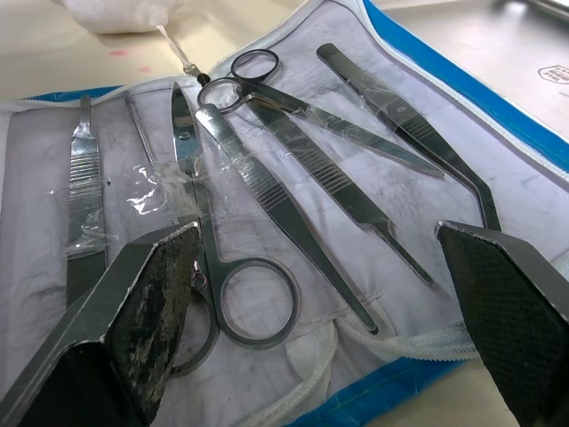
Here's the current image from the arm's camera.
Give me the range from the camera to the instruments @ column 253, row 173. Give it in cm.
12cm, roughly.
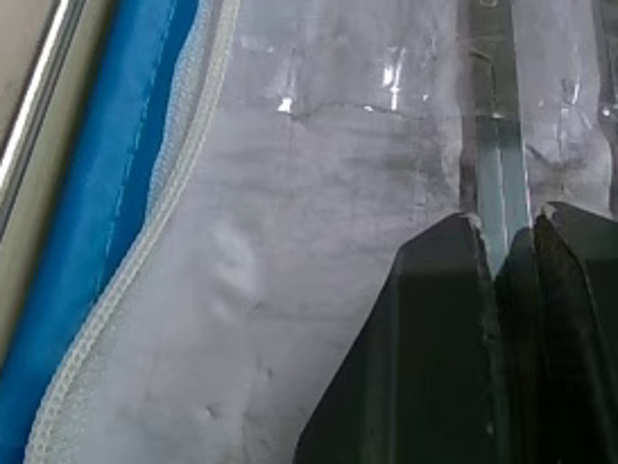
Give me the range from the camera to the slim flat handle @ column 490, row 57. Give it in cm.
12cm, roughly.
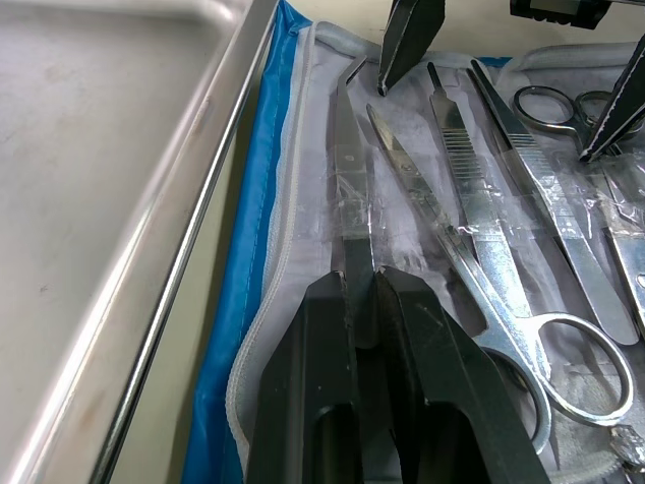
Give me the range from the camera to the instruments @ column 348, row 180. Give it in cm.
13cm, roughly.
